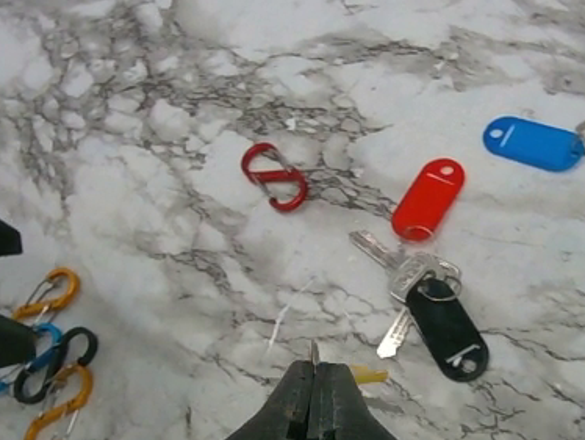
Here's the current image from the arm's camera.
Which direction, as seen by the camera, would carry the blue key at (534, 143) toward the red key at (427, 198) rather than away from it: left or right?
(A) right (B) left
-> (B)
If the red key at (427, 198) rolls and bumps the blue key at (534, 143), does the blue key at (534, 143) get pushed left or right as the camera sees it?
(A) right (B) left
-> (A)
